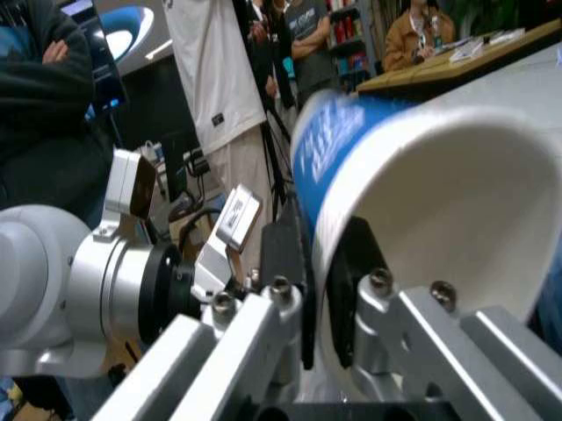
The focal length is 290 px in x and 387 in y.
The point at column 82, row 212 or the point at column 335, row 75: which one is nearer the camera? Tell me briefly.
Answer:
The point at column 82, row 212 is nearer the lens.
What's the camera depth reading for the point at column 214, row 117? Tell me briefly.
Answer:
Depth: 108.5cm.
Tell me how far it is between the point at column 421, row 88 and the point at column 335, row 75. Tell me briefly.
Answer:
Straight line: 119.9cm.
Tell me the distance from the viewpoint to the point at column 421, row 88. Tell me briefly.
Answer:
Maybe 146.3cm.
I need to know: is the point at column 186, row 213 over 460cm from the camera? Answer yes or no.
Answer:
No.
